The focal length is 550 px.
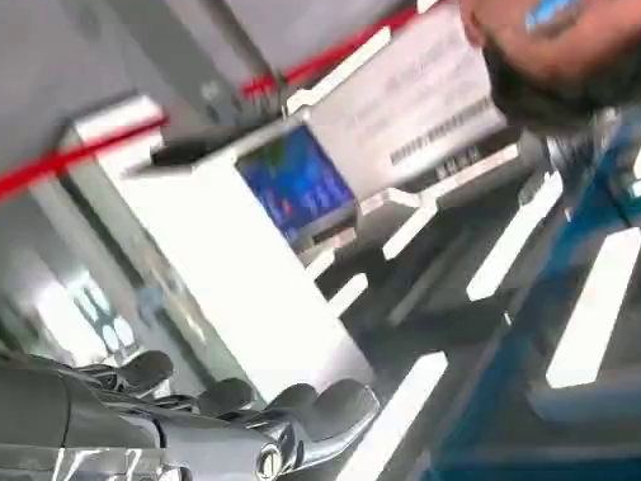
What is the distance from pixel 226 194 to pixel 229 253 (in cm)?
43.6

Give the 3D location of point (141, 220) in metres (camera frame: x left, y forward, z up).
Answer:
(1.129, 3.339, 0.129)

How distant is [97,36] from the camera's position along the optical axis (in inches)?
56.69

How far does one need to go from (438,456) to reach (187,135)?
73.03 inches

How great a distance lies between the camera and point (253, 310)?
11.920ft

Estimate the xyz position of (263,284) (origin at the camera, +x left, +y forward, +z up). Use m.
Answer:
(0.403, 3.756, -0.306)

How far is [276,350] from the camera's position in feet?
11.92

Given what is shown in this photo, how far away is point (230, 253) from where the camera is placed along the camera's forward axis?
3677 millimetres

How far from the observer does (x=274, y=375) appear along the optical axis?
140.46 inches

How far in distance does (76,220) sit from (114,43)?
2549 mm

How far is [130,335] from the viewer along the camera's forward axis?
386.2 cm

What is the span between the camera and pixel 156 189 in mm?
3471

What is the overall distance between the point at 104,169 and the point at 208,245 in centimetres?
82.8

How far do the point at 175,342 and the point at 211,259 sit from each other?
674mm

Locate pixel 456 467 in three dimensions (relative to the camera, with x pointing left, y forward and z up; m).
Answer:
(-0.579, 2.462, -0.989)

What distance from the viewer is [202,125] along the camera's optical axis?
4.731ft

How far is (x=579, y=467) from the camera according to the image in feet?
7.27
